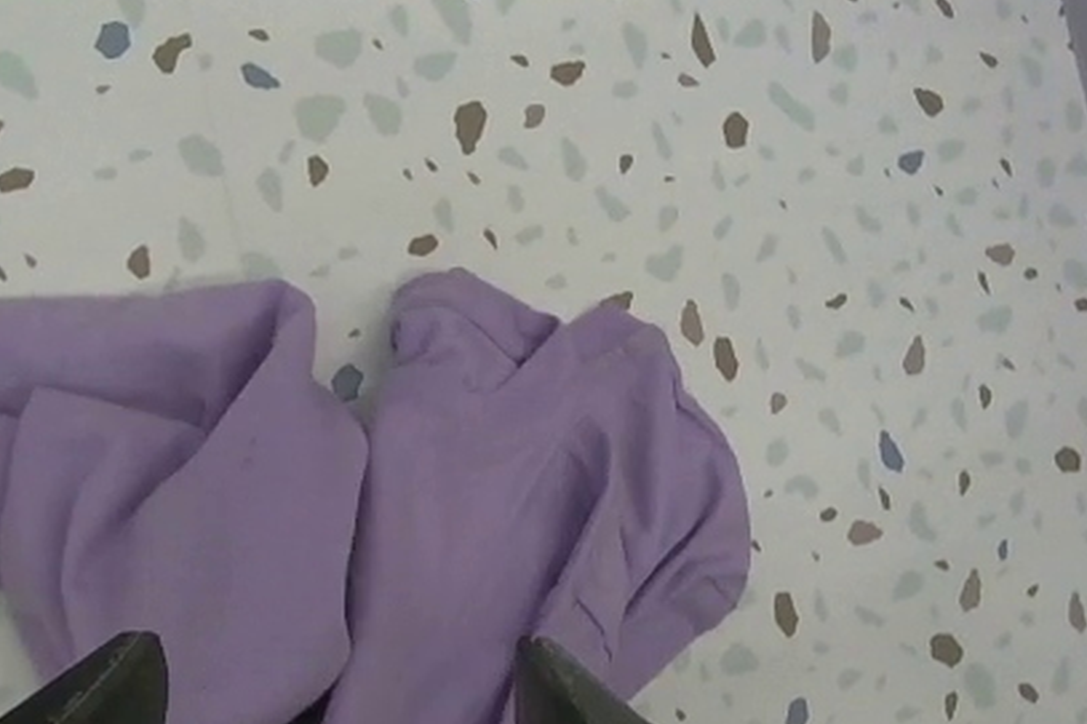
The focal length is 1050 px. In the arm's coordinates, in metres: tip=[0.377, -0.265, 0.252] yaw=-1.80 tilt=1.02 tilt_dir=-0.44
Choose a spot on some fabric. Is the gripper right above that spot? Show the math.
Fabric: at (129, 463)
Spot straight below the gripper: (194, 646)
Error right in the image ≈ -0.012 m
Error up in the image ≈ 0.056 m
Image right, in the arm's axes = (cos(yaw), sin(yaw)) = (cos(-1.80), sin(-1.80)) = (-0.227, -0.974)
Image up, in the arm's axes = (-sin(yaw), cos(yaw)) = (0.974, -0.227)
Move = error right × image right + error up × image up = -0.012 × (-0.227, -0.974) + 0.056 × (0.974, -0.227) = (0.057, -0.001) m
New position = tip + move = (0.377, -0.265) + (0.057, -0.001) = (0.434, -0.266) m
Length of the move = √(0.057² + (-0.001)²) = 0.057 m
Lined up (within 0.02 m)? 0.057 ≥ 0.02, so no
